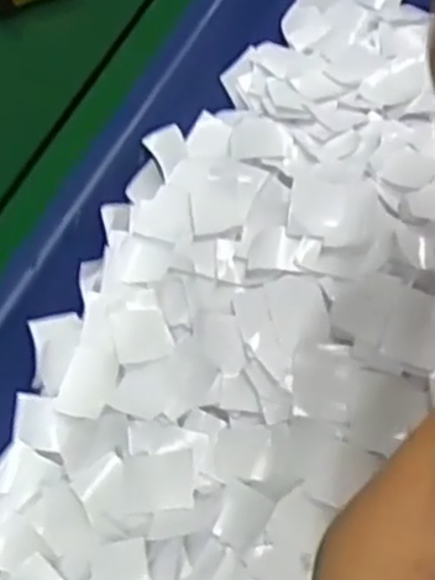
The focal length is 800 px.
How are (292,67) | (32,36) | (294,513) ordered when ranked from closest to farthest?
(294,513), (292,67), (32,36)

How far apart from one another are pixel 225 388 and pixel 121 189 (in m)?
0.069

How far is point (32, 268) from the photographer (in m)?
0.228

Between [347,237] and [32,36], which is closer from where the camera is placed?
[347,237]

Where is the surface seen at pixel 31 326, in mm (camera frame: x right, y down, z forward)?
(-51, 10, 227)

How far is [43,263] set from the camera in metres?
0.229

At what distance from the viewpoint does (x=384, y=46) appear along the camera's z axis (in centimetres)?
27.6

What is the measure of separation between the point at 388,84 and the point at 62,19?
142 millimetres

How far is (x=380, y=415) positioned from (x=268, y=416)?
3.0 cm

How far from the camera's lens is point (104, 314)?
0.232m

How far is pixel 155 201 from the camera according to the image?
0.246m

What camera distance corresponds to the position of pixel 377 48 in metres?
0.276

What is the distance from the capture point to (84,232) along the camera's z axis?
0.236m

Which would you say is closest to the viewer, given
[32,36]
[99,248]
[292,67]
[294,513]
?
[294,513]

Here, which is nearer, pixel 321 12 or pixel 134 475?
pixel 134 475

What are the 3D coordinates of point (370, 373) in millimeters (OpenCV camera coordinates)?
(40, 22, 210)

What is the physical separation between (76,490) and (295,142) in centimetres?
12.2

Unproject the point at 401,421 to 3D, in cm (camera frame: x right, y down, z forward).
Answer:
(4.8, 3.4, 20.7)

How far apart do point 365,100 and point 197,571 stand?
0.155 metres

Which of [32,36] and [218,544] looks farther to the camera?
[32,36]

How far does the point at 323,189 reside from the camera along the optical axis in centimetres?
23.5

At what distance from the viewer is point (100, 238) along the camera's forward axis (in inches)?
9.40

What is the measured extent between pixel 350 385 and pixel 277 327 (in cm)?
2.6
